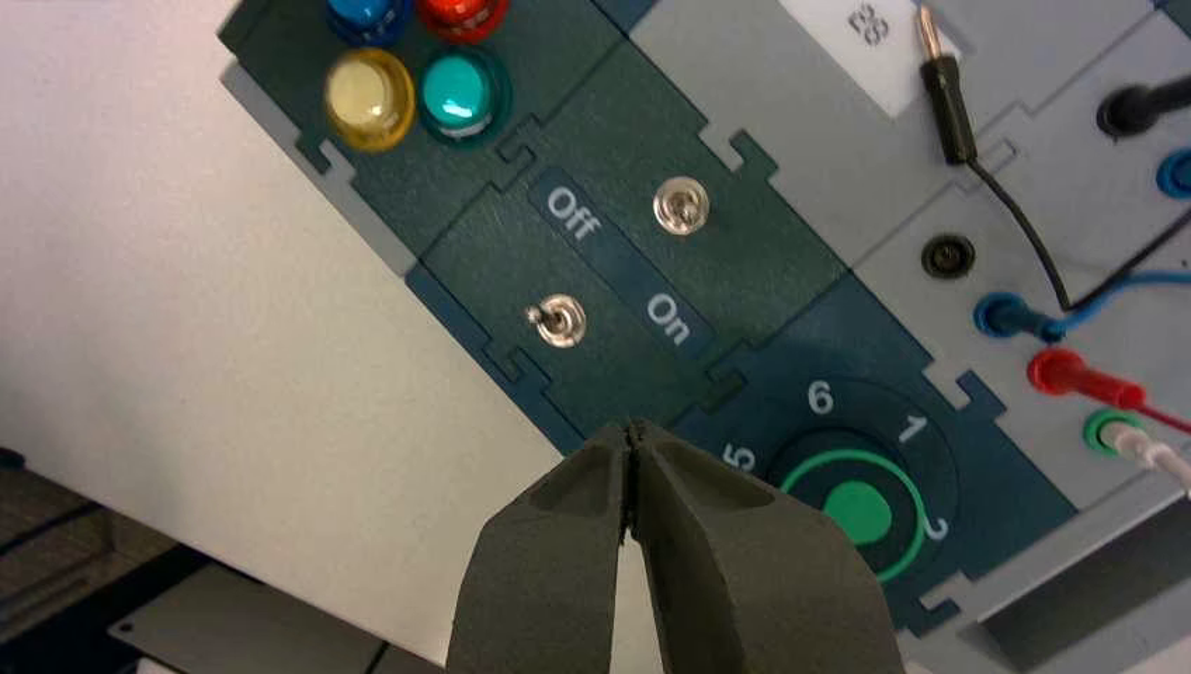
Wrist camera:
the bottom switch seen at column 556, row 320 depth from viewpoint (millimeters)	201
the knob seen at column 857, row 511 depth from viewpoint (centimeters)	17.0
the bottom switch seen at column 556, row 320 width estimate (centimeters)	1.7
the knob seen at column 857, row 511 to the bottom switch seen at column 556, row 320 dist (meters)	0.108
